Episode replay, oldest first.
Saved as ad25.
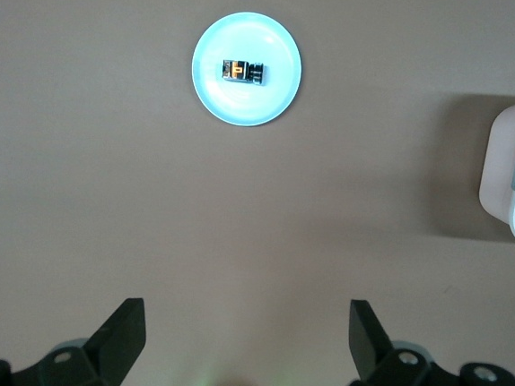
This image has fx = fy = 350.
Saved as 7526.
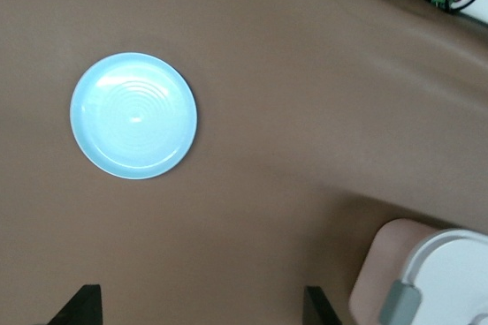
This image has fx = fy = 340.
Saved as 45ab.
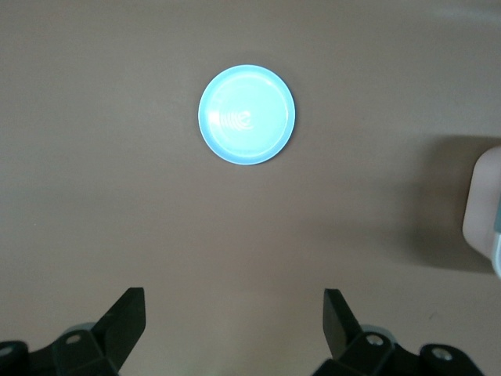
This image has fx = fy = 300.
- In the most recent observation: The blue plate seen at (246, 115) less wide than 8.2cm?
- no
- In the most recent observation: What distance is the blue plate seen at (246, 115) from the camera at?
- approximately 59cm
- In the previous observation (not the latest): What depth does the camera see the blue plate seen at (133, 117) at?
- approximately 52cm
